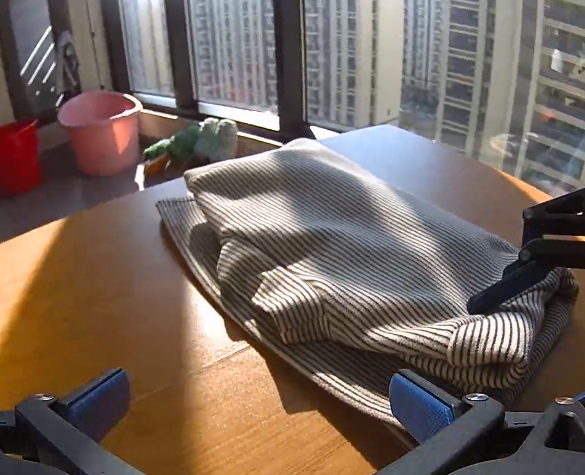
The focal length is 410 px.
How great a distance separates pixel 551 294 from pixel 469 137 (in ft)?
3.271

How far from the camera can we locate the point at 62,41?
6.133 ft

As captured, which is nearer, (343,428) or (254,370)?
(343,428)

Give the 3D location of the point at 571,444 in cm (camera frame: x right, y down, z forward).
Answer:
(6.5, 4.4, 6.7)

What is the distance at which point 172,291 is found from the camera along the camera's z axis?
31.2 cm

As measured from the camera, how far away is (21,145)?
162.1 centimetres

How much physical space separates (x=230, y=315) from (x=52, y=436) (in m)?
0.216

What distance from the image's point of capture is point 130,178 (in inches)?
70.08

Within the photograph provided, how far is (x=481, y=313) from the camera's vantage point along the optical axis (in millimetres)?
246

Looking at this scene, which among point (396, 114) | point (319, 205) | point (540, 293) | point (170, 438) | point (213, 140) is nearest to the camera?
point (170, 438)

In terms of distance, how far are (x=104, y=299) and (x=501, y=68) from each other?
1130 mm

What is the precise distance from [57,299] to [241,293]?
0.163 metres

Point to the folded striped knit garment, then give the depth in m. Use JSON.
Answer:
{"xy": [344, 263], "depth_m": 0.282}

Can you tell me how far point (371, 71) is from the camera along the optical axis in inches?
49.71

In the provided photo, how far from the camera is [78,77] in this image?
6.670 feet

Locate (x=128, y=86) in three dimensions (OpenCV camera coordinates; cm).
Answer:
(-97.2, -94.0, 223.0)

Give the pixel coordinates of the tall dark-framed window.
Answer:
(290, 23)

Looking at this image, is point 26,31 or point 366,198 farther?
point 26,31

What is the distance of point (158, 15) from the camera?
1.802m
